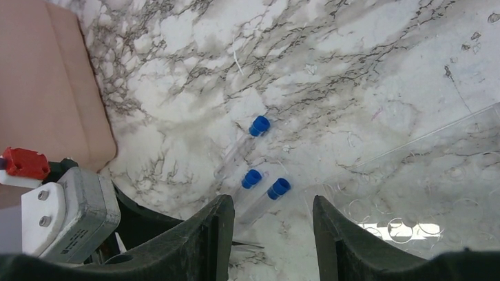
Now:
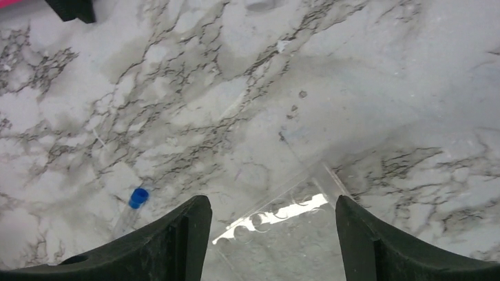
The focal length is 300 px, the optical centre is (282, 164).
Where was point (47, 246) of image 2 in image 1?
[163, 165]
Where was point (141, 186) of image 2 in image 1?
[265, 115]
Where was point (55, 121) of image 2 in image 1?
[202, 43]
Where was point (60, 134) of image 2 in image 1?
[203, 56]
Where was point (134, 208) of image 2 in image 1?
[251, 138]
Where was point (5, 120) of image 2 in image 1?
[163, 41]
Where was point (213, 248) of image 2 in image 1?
[325, 195]
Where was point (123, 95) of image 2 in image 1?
[272, 17]
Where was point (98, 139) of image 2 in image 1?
[236, 63]
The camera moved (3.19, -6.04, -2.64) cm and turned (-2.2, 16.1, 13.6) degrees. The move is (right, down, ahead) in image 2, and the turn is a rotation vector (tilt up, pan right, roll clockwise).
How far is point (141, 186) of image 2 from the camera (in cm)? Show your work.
In image 1: (265, 115)
Lens distortion: small
With the camera's turn undone = (265, 115) rotated by (2.2, -16.1, -13.6) degrees = (163, 116)
Shift in y = 116 - 186 = -70 px
Pixels from centre = 116 - 164 = -48 px
Depth = (focal length × move down - pixels from centre × move ahead) / shift = (300 × (-6.04) - (-48) × (-2.64)) / (-70) = (-1812 - 126.72) / (-70) = -1938.72 / (-70) = 27.7 cm
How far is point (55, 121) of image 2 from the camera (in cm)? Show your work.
In image 1: (202, 43)
Lens distortion: small
With the camera's turn undone = (202, 43) rotated by (2.2, -16.1, -13.6) degrees = (66, 48)
Shift in y = 48 - 121 = -73 px
Pixels from centre = 48 - 164 = -116 px
Depth = (focal length × move down - pixels from centre × move ahead) / shift = (300 × (-6.04) - (-116) × (-2.64)) / (-73) = (-1812 - 306.24) / (-73) = -2118.24 / (-73) = 29.0 cm
